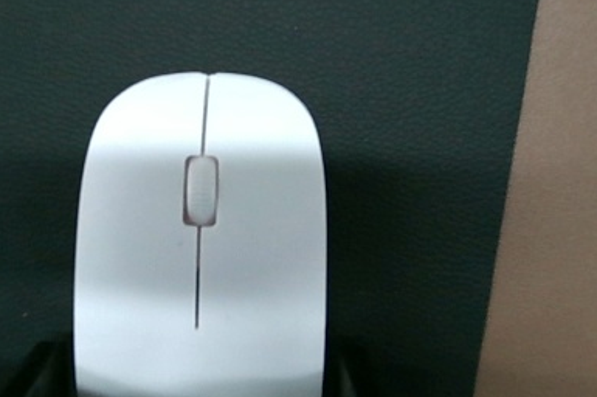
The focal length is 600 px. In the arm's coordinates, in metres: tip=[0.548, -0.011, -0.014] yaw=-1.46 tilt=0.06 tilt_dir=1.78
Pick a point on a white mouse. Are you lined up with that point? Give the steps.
White mouse: at (199, 230)
Spot straight below the gripper: (199, 368)
Offset right in the picture ~ 0.004 m
Offset up in the picture ~ 0.046 m
Picture right, in the arm's axes = (cos(yaw), sin(yaw)) = (cos(-1.46), sin(-1.46)) = (0.111, -0.994)
Picture up, in the arm's axes = (-sin(yaw), cos(yaw)) = (0.994, 0.111)
Move = offset right * picture right + offset up * picture up = 0.004 * (0.111, -0.994) + 0.046 * (0.994, 0.111) = (0.046, 0.001) m
Target = tip + move = (0.548, -0.011) + (0.046, 0.001) = (0.594, -0.010) m
Length of the move = sqrt(0.046**2 + 0.001**2) = 0.046 m
Lined up (within 0.02 m)? 0.046 >= 0.02, so no
